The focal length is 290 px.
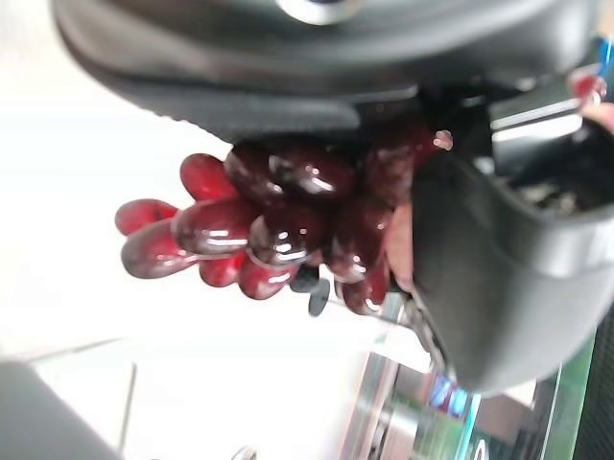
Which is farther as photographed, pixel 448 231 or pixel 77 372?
pixel 77 372

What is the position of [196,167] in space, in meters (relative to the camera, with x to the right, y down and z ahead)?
(-0.043, -0.025, 0.101)

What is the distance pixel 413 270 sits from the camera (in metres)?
0.08

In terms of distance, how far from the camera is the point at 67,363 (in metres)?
0.61

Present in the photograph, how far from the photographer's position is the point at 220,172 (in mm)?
98

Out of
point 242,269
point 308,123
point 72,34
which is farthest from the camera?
point 242,269

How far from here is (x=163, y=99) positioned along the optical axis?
0.06 m

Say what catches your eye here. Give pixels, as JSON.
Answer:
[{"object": "red grapes", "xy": [278, 225]}]

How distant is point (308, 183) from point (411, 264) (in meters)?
0.04

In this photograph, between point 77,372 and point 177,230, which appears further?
point 77,372

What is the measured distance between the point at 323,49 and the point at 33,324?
78.8 cm

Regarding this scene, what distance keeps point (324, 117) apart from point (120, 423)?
1.02 meters

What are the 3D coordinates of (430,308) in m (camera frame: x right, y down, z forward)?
(0.028, 0.018, 0.077)

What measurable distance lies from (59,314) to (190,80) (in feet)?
2.54

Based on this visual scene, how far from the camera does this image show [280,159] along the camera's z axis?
83 mm

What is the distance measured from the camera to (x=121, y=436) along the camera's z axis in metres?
0.79

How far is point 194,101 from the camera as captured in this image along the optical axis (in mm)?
64

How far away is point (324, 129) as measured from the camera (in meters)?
0.08
